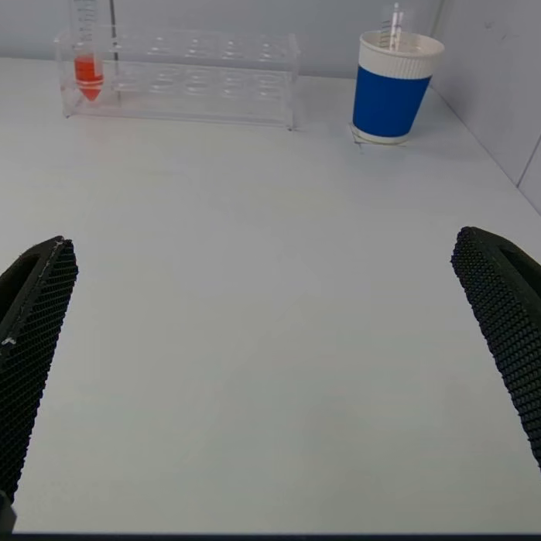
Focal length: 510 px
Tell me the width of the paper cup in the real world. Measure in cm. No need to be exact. 6
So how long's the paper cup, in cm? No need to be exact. 9
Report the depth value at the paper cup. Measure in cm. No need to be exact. 45
